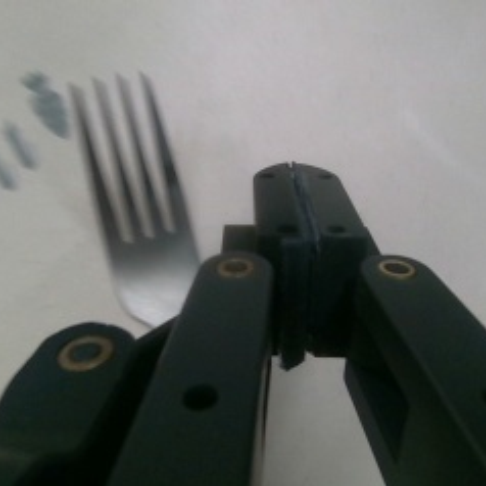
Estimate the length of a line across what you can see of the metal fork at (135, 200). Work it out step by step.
Actual size: about 2.3 cm
Opposite edges: (97, 210), (180, 190)
Size in pixels = sqrt((180 - 97)^2 + (210 - 190)^2) = 85 px
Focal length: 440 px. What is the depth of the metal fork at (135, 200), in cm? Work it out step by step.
Distance from the camera = focal length * actual size / size in pixels = 440 * 2.3 / 85 = 11.9 cm
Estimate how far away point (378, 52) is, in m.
0.15
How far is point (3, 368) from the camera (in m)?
0.11
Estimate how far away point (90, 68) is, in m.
0.13
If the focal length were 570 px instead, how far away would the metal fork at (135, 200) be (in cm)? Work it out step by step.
Distance from the camera = focal length * actual size / size in pixels = 570 * 2.3 / 85 = 15.4 cm
